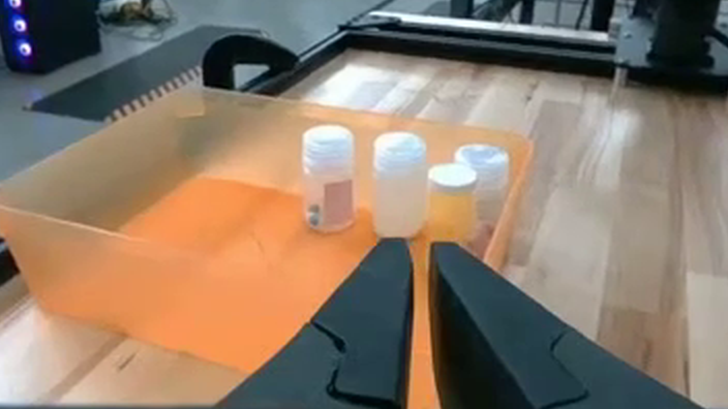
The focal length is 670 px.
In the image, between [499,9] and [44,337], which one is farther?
[499,9]

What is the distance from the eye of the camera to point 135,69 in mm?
3519

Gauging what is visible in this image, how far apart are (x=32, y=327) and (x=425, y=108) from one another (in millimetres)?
390

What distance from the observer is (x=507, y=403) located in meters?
0.065

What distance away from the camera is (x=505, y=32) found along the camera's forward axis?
792mm

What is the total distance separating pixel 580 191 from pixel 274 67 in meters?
0.346

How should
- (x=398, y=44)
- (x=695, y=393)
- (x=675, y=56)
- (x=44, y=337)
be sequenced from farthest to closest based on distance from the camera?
(x=398, y=44)
(x=675, y=56)
(x=44, y=337)
(x=695, y=393)

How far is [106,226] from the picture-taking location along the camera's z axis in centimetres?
43.5

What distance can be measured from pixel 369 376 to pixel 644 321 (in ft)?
1.098

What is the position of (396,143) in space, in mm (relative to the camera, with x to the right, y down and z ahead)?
(20, -38, 412)

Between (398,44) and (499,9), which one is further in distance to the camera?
(499,9)

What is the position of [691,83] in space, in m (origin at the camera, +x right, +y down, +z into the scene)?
(0.327, -0.121, 0.657)

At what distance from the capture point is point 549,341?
0.072 metres

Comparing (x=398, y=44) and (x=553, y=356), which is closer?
(x=553, y=356)

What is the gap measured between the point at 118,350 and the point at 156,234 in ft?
0.364

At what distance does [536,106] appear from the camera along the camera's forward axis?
2.071ft

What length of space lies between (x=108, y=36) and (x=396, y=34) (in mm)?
3713

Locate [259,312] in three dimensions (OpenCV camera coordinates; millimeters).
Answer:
(-47, 48, 303)

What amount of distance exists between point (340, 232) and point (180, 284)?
0.483ft

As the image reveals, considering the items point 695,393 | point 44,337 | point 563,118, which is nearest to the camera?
point 695,393

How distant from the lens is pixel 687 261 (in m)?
0.407

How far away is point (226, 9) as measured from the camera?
3774 millimetres

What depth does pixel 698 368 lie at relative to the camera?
330 mm
